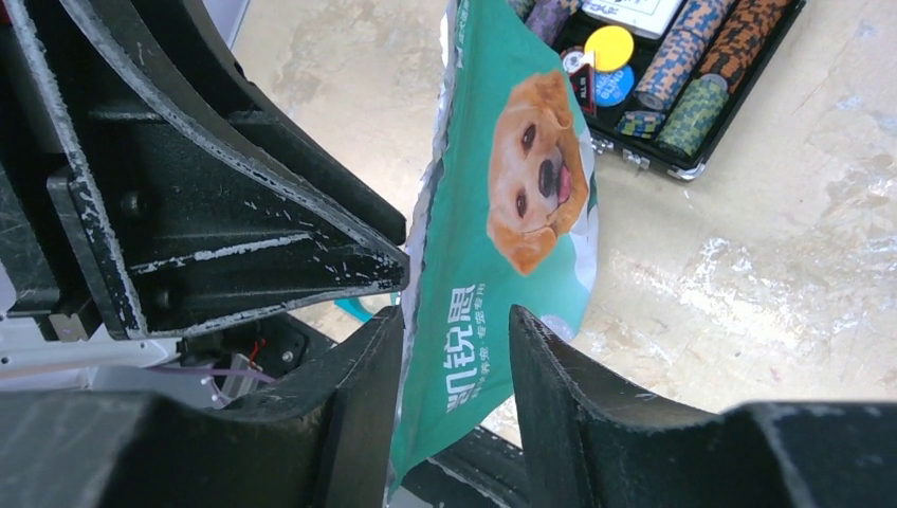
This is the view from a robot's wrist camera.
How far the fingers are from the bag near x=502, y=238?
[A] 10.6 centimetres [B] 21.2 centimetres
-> [A]
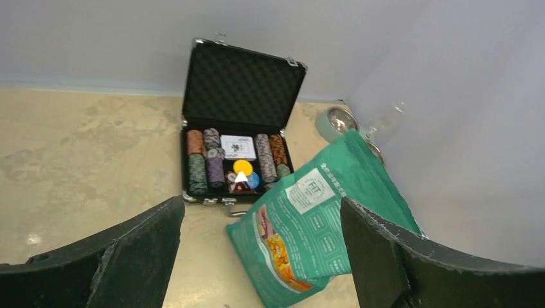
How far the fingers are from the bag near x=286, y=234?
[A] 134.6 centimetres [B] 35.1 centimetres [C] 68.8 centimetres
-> [B]
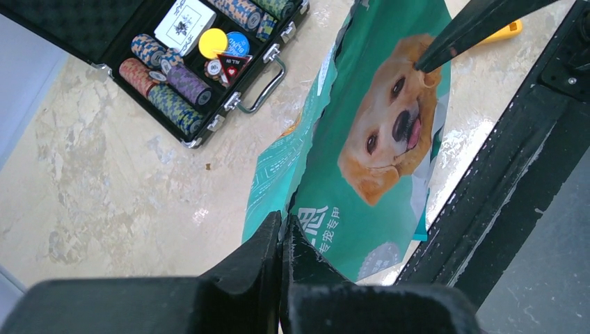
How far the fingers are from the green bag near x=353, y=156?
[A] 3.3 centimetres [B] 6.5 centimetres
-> [B]
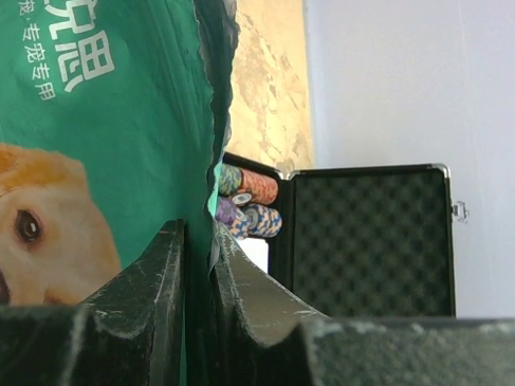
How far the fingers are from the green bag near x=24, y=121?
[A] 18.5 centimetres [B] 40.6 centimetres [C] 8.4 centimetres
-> [C]
